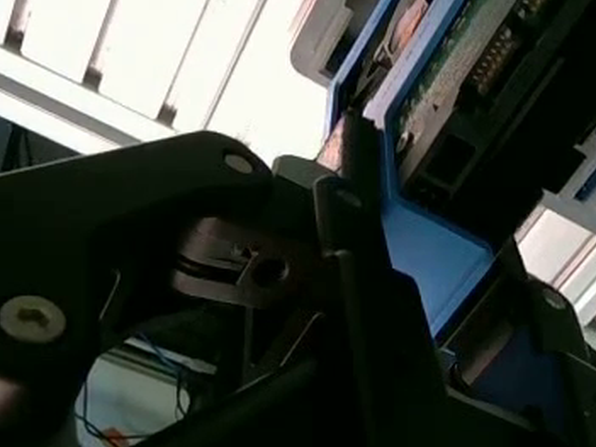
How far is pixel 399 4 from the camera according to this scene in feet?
0.716

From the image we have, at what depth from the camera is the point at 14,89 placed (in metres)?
0.356

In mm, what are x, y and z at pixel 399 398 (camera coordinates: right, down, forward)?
(12, 20, 75)

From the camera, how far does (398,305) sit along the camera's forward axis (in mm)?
90

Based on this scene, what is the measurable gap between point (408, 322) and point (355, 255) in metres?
0.014

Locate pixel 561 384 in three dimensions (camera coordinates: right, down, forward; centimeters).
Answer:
(3.8, 2.3, 9.3)

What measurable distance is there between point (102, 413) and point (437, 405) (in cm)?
147.6

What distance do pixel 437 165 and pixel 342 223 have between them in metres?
0.030

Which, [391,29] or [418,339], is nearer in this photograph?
[418,339]

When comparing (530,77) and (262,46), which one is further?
(262,46)

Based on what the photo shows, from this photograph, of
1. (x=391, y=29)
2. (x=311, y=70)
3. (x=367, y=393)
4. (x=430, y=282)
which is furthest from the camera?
(x=311, y=70)

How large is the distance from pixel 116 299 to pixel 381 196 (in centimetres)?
5.1

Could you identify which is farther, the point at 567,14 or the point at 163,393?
the point at 163,393

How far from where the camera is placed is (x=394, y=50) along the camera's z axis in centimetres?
19.8

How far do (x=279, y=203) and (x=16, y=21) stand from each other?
0.916 ft

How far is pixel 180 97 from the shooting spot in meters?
0.349

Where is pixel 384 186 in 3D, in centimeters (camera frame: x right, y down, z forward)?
(1.7, -0.7, 12.8)

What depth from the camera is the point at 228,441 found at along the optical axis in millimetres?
70

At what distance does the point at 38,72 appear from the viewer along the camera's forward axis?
13.75 inches

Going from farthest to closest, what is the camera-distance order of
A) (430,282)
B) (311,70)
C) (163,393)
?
(163,393) > (311,70) > (430,282)

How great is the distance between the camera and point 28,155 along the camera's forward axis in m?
1.264

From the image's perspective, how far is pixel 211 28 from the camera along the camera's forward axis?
1.081ft

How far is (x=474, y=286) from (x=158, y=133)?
26.1cm
